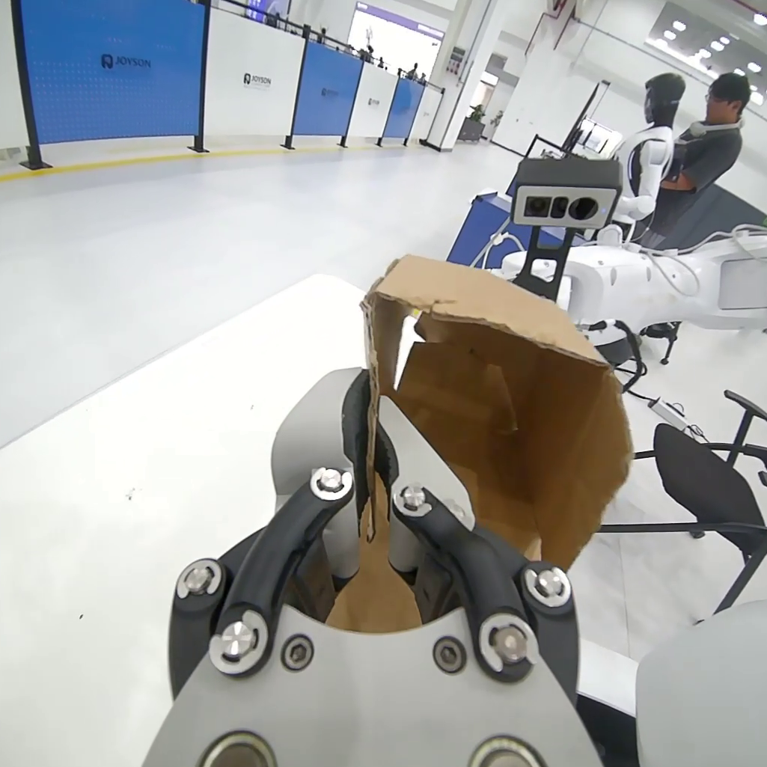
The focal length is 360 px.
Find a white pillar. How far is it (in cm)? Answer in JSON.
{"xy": [475, 25], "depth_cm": 469.9}
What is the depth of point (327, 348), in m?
0.620
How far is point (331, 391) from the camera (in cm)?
11.3
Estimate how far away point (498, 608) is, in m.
0.063
